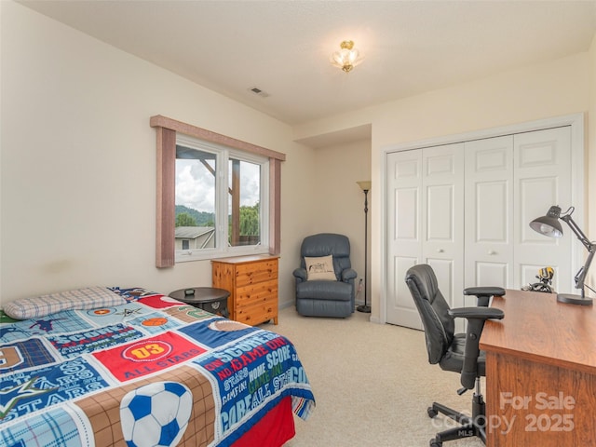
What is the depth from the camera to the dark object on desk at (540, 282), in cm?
241.6
